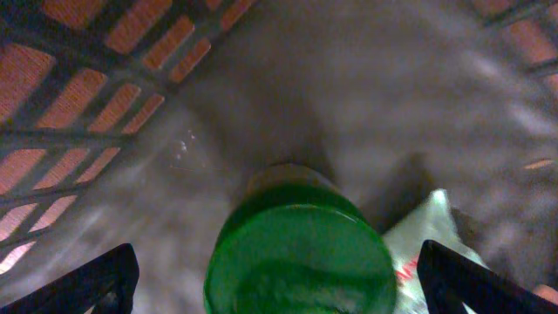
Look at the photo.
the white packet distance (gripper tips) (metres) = 0.101
